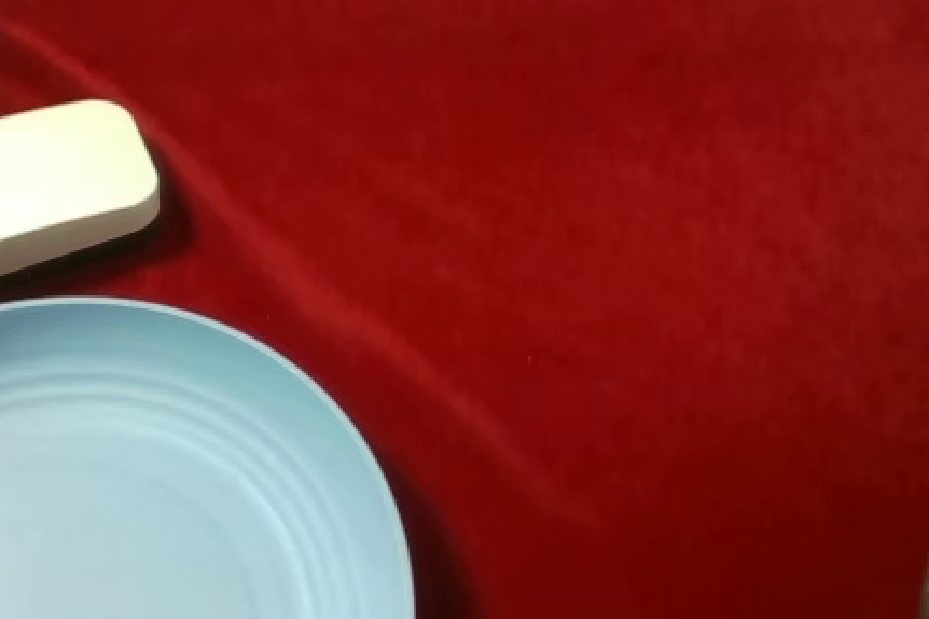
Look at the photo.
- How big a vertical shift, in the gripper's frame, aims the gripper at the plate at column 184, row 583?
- 6.9 in down
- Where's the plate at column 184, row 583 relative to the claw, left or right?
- left
